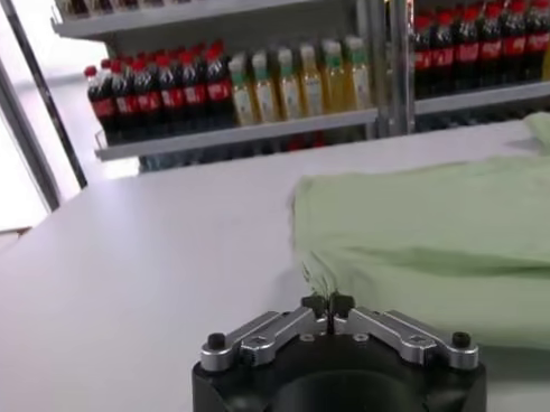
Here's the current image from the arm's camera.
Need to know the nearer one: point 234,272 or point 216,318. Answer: point 216,318
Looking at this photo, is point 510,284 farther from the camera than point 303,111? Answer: nope
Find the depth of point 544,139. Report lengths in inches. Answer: 19.3 inches
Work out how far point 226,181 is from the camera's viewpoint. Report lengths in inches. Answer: 22.7 inches
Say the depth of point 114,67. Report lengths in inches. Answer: 45.1 inches
